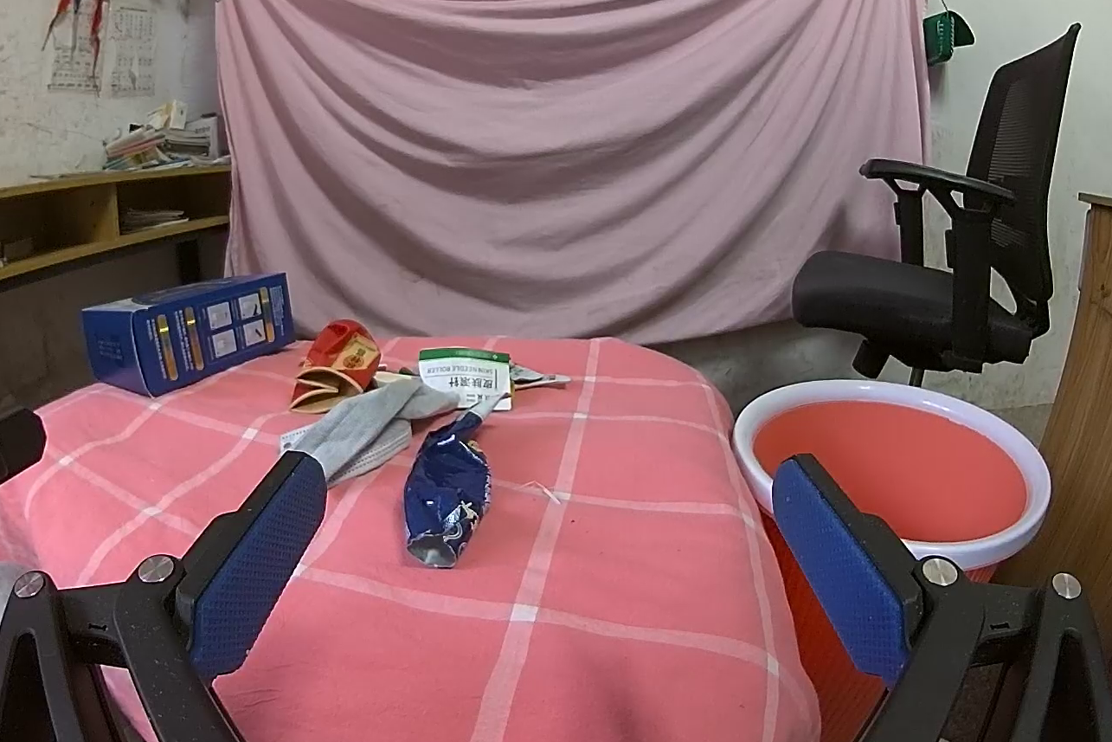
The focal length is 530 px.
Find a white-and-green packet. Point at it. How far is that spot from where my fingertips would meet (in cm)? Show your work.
Where the fingertips would meet: at (549, 446), depth ≈ 12.9 cm
White-and-green packet: at (464, 377), depth ≈ 38.7 cm
Ahead = object depth − fingertip depth = 38.7 − 12.9 = 25.8 cm
Right of the fingertips ≈ -6.1 cm
Down from the fingertips ≈ 2.1 cm
Total distance = √(ahead² + right² + down²) = √(25.8² + (-6.1)² + 2.1²) = 26.6 cm
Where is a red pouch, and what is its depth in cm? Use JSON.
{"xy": [338, 373], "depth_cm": 35.8}
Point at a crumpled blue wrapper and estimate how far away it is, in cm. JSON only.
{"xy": [446, 494], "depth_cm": 22.1}
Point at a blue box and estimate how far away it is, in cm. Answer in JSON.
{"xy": [191, 330], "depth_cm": 37.3}
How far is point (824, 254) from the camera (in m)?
1.02
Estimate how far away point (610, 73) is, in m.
1.12
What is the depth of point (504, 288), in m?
1.23
